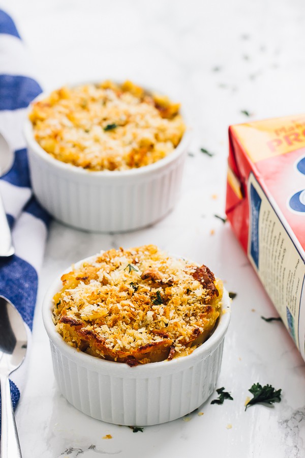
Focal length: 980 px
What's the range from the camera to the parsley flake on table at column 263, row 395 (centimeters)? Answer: 52.9cm
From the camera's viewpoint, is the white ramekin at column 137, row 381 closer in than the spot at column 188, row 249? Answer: Yes
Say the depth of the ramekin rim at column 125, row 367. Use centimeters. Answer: 48.1cm
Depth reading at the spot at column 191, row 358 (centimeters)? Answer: 48.6cm
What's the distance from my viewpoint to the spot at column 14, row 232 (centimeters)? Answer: 62.5cm
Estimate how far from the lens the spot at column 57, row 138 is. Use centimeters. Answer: 62.3cm
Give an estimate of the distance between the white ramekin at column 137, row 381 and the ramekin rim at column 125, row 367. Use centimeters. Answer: 1.3cm
